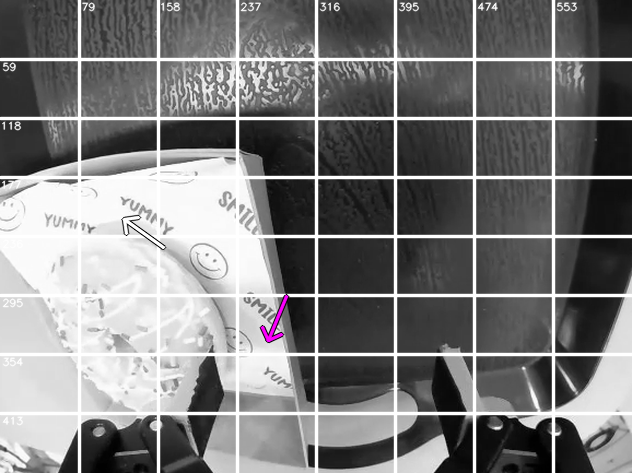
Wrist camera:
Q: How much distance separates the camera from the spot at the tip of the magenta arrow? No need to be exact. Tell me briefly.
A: It's 0.16 m away.
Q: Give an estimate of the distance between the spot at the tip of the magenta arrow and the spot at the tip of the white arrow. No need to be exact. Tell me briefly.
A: Looks like 0.07 m.
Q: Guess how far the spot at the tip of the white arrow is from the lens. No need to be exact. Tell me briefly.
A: Around 0.14 m.
